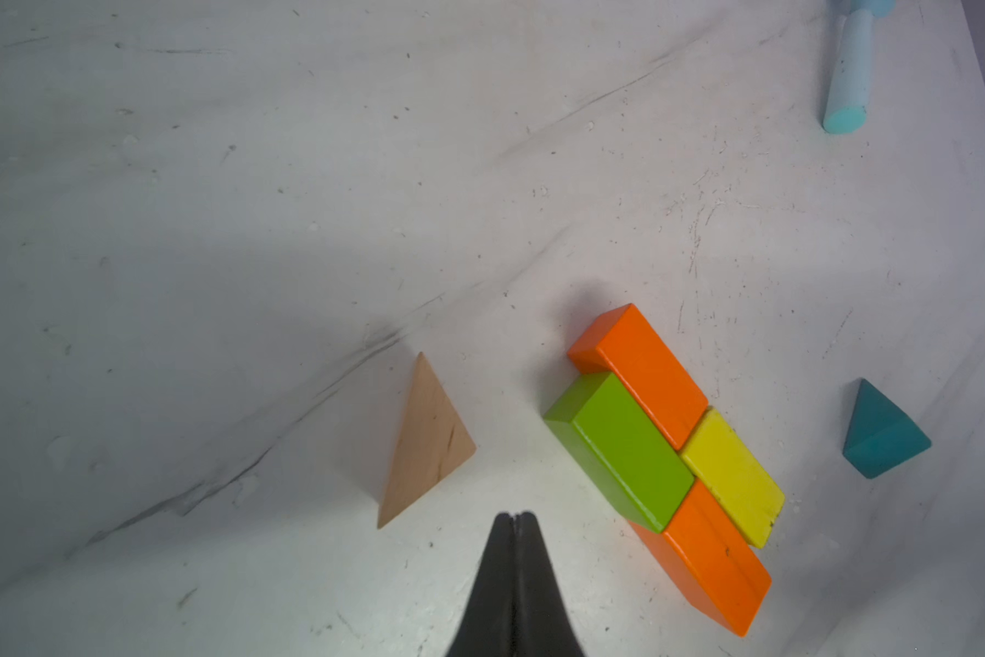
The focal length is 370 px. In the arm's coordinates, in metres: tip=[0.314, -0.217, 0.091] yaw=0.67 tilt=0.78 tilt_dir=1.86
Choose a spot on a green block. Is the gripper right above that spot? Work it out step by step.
Green block: pixel (598, 422)
Spot straight below the gripper: (461, 489)
Gap right in the picture ~ 0.050 m
Gap up in the picture ~ 0.026 m
Picture right, in the arm's axes = (cos(yaw), sin(yaw)) = (cos(0.67), sin(0.67)) = (0.784, 0.621)
Picture up, in the arm's axes = (-sin(yaw), cos(yaw)) = (-0.621, 0.784)
Move = gap right * picture right + gap up * picture up = 0.050 * (0.784, 0.621) + 0.026 * (-0.621, 0.784) = (0.023, 0.051) m
Target = tip + move = (0.314, -0.217) + (0.023, 0.051) = (0.337, -0.166) m
Distance to move = sqrt(0.023**2 + 0.051**2) = 0.056 m
Lined up (within 0.02 m)? 0.056 >= 0.02, so no
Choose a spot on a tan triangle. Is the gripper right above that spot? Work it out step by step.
Tan triangle: pixel (434, 447)
Spot straight below the gripper: (461, 489)
Gap right in the picture ~ -0.017 m
Gap up in the picture ~ 0.017 m
Picture right, in the arm's axes = (cos(yaw), sin(yaw)) = (cos(0.67), sin(0.67)) = (0.784, 0.621)
Picture up, in the arm's axes = (-sin(yaw), cos(yaw)) = (-0.621, 0.784)
Move = gap right * picture right + gap up * picture up = -0.017 * (0.784, 0.621) + 0.017 * (-0.621, 0.784) = (-0.024, 0.003) m
Target = tip + move = (0.314, -0.217) + (-0.024, 0.003) = (0.290, -0.214) m
Distance to move = sqrt((-0.024)**2 + 0.003**2) = 0.024 m
Lined up (within 0.02 m)? 0.024 >= 0.02, so no
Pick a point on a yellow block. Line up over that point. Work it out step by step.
Yellow block: pixel (715, 454)
Spot straight below the gripper: (461, 489)
Gap right in the picture ~ 0.113 m
Gap up in the picture ~ 0.012 m
Picture right, in the arm's axes = (cos(yaw), sin(yaw)) = (cos(0.67), sin(0.67)) = (0.784, 0.621)
Picture up, in the arm's axes = (-sin(yaw), cos(yaw)) = (-0.621, 0.784)
Move = gap right * picture right + gap up * picture up = 0.113 * (0.784, 0.621) + 0.012 * (-0.621, 0.784) = (0.081, 0.080) m
Target = tip + move = (0.314, -0.217) + (0.081, 0.080) = (0.395, -0.137) m
Distance to move = sqrt(0.081**2 + 0.080**2) = 0.114 m
Lined up before the move (within 0.02 m)? 0.114 >= 0.02, so no
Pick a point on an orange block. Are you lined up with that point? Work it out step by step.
Orange block: pixel (700, 550)
Spot straight below the gripper: (461, 489)
Gap right in the picture ~ 0.100 m
Gap up in the picture ~ -0.025 m
Picture right, in the arm's axes = (cos(yaw), sin(yaw)) = (cos(0.67), sin(0.67)) = (0.784, 0.621)
Picture up, in the arm's axes = (-sin(yaw), cos(yaw)) = (-0.621, 0.784)
Move = gap right * picture right + gap up * picture up = 0.100 * (0.784, 0.621) + (-0.025) * (-0.621, 0.784) = (0.094, 0.042) m
Target = tip + move = (0.314, -0.217) + (0.094, 0.042) = (0.408, -0.175) m
Distance to move = sqrt(0.094**2 + 0.042**2) = 0.103 m
Lined up (within 0.02 m)? 0.103 >= 0.02, so no
